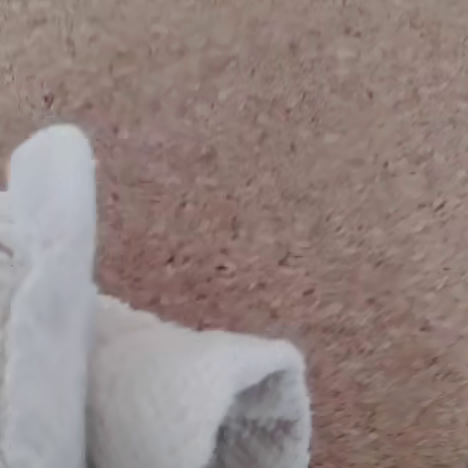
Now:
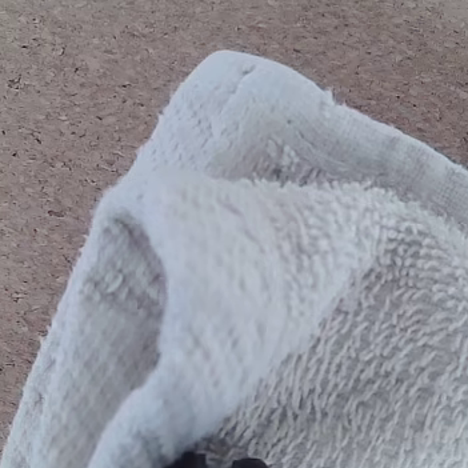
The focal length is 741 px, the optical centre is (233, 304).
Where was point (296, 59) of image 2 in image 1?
out of view
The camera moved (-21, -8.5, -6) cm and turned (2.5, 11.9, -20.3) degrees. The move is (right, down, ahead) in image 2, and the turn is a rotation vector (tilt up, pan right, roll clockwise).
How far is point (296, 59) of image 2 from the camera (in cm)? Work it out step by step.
Same point in image 1: out of view, so can't triangulate
Depth by eye: about 14.1 cm
